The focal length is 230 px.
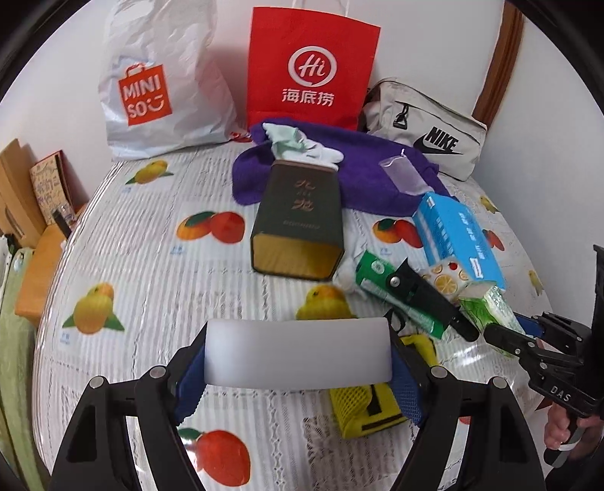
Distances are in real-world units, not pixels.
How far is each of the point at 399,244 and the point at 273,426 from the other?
259mm

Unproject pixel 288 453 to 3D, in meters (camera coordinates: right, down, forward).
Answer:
(-0.009, 0.160, 0.127)

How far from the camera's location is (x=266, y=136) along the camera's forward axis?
0.36 m

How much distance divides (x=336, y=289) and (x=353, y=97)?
1.223 ft

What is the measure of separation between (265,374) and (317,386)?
0.072ft

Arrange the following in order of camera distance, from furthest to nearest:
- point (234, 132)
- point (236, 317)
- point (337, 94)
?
point (234, 132) > point (337, 94) > point (236, 317)

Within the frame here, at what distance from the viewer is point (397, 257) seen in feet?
0.91

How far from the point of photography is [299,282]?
234 millimetres

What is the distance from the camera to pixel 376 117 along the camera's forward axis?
0.45 metres

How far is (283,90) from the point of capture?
366mm

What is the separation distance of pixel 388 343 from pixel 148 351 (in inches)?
7.62

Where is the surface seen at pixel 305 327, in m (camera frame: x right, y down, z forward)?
(0.002, 0.035, 0.096)

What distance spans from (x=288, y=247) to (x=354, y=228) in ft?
0.42

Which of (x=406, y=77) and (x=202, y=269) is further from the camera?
(x=406, y=77)

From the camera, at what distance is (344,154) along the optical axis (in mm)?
420

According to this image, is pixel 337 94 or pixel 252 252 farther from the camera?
pixel 337 94

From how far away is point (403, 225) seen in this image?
1.053 ft

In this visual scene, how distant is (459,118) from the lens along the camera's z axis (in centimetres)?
41.5

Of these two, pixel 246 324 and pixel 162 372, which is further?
pixel 246 324

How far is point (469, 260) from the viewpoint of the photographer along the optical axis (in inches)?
8.51

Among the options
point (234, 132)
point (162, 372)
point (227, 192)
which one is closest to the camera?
point (162, 372)

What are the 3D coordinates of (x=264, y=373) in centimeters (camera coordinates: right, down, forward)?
(-1.6, 5.3, 8.6)

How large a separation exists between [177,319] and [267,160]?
0.802 feet
